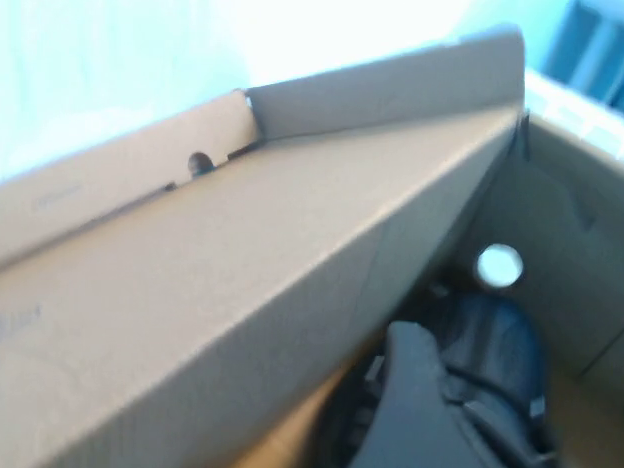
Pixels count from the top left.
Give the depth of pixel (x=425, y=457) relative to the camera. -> 6.4 cm.
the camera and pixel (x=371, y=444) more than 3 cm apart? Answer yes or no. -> Yes.
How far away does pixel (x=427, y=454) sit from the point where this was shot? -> 6.5 cm.
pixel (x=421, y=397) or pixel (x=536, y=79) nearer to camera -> Pixel (x=421, y=397).
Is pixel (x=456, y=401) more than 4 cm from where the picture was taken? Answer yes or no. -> Yes.
